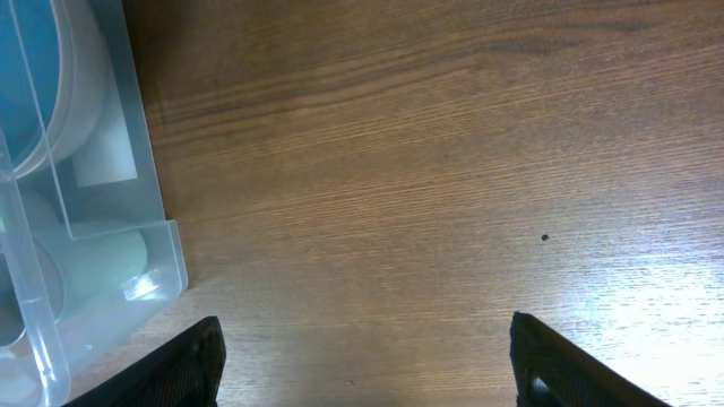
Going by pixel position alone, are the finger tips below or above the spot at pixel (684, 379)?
above
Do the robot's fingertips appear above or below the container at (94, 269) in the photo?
below
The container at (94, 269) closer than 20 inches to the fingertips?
yes
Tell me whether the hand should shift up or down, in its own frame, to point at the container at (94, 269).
down
